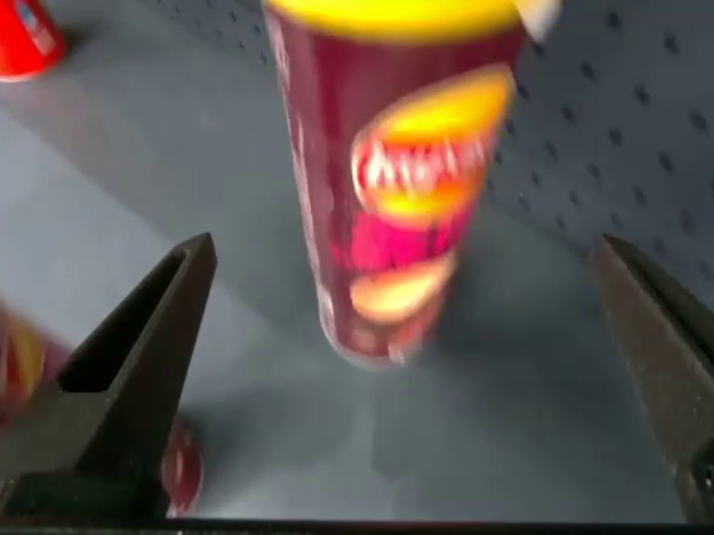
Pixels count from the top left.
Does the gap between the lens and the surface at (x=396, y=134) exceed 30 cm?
Nope
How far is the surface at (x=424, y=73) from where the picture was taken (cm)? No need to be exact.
10 cm
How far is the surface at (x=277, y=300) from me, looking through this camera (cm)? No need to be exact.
28 cm
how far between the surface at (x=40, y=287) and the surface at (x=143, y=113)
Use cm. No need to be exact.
15 cm
